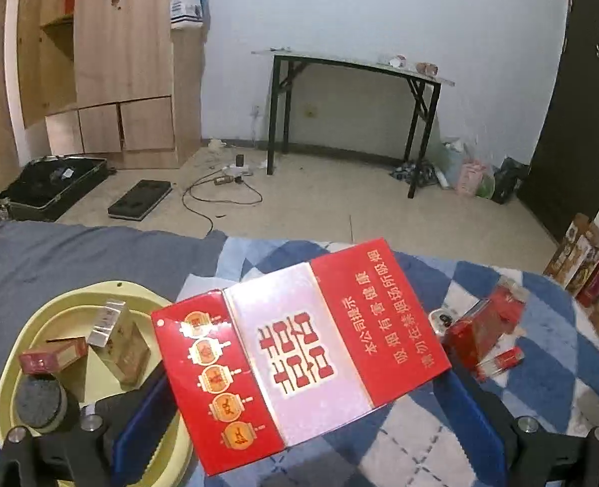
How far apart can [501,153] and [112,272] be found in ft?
7.726

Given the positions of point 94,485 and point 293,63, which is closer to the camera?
point 94,485

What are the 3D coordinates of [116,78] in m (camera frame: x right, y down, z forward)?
(-1.040, -0.968, 1.359)

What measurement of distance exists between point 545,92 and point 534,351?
221.6 centimetres

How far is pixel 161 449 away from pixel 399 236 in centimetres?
130.4

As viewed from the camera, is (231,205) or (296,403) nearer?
(296,403)

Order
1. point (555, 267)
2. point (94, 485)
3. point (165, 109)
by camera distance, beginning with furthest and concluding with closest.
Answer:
point (165, 109) > point (555, 267) > point (94, 485)

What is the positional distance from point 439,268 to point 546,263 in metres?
1.466

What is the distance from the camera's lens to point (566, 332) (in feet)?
1.105

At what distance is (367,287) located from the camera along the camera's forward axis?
0.104 metres

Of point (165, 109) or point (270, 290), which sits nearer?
point (270, 290)

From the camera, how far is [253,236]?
1.252 metres

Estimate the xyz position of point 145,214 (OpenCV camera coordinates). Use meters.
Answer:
(-0.707, -0.145, 1.296)

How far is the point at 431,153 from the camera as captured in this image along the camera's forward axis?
6.265 ft

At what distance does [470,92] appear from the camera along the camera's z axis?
162.8 cm

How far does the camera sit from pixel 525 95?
5.045 ft

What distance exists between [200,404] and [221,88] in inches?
82.42

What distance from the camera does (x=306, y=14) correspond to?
148.4 cm

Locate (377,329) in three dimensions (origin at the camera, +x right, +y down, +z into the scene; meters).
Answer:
(0.026, 0.028, 0.097)

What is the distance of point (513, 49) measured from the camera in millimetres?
1372

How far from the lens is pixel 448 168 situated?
180.7 centimetres

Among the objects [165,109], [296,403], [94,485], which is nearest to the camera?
[94,485]

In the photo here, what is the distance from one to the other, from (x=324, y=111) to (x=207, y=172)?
83.0 cm
